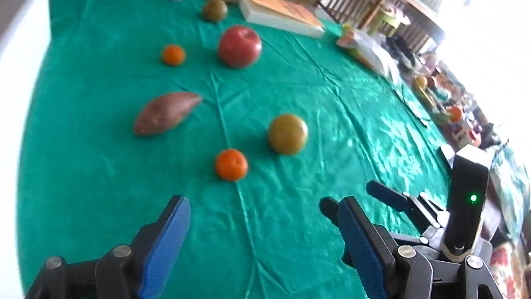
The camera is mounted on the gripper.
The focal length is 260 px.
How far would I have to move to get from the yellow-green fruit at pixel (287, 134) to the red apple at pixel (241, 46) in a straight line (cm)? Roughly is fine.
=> 15 cm
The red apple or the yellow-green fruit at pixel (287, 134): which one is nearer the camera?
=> the yellow-green fruit
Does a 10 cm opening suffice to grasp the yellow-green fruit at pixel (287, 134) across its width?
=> yep
